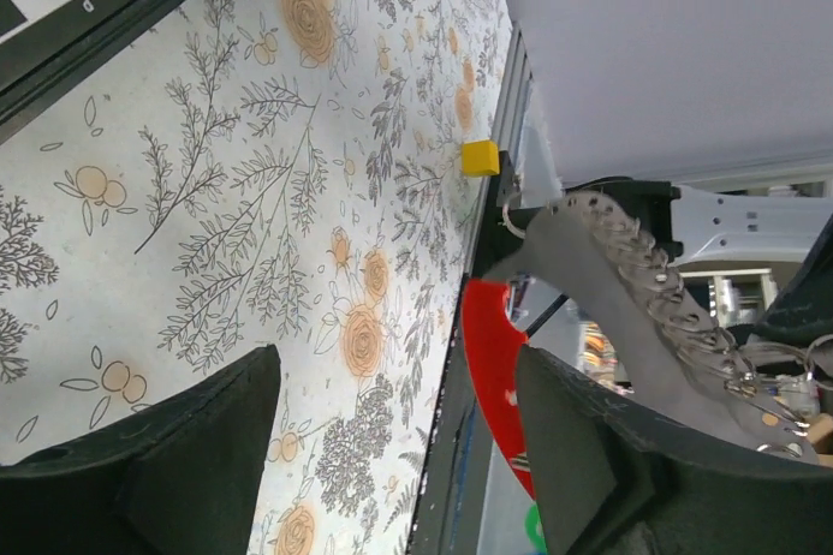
Query: If this photo were turned upside down, which would then appear lower in it: the red tag at (492,360) or the small yellow block at (480,157)?
Result: the small yellow block
Query: If fog creeps into the image from the bottom edge, which of the red tag at (492,360) or the small yellow block at (480,157) is swallowed first?
Result: the red tag
